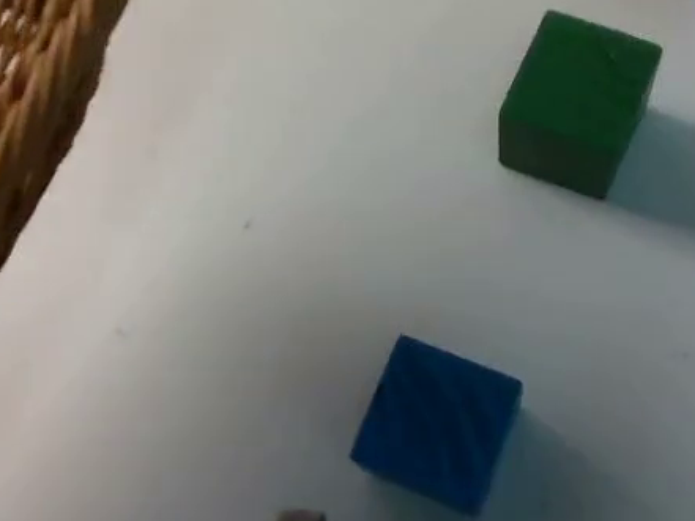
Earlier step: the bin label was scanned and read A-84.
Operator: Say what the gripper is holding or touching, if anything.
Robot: The gripper is not visibly holding or touching anything.
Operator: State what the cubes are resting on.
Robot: The cubes are resting on a white surface.
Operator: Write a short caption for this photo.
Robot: Two coloured cubes near a woven edge
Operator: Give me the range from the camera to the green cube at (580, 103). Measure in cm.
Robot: 39.3 centimetres
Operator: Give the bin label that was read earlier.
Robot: A-84
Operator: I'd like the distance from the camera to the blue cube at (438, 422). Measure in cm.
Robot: 34.9 centimetres
